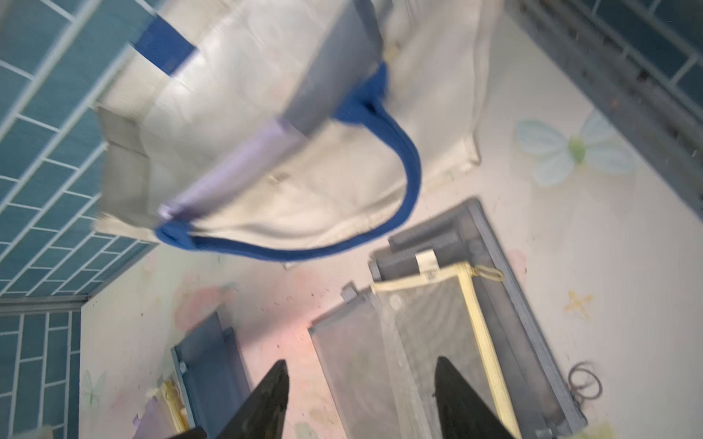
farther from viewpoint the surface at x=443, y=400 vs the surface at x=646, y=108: the surface at x=646, y=108
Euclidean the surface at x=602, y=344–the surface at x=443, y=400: 26.5 cm
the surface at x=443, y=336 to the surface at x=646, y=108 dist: 31.5 cm
